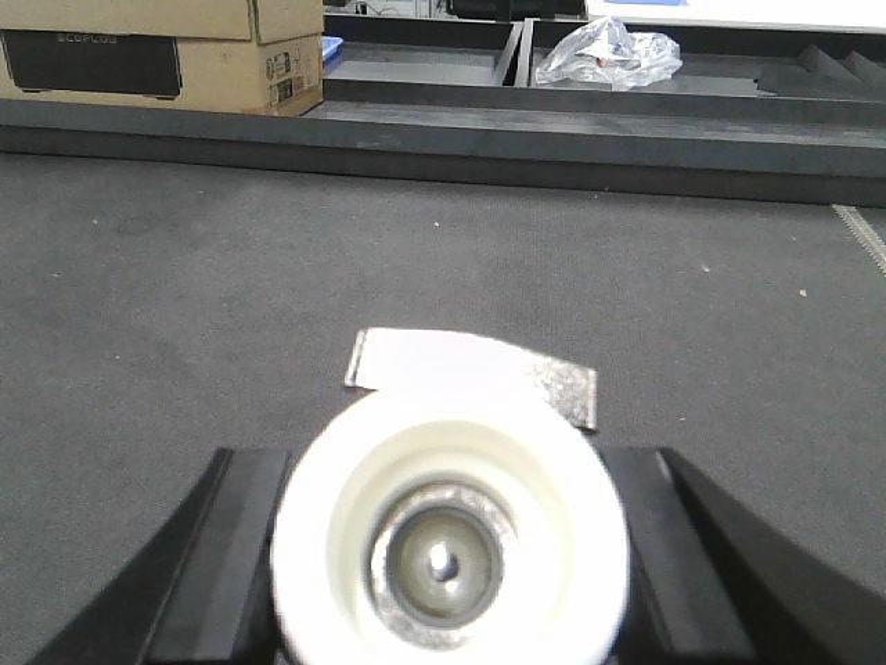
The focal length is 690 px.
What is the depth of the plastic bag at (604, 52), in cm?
152.5
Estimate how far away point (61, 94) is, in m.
0.96
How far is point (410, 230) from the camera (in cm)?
83.8
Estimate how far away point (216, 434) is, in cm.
55.9
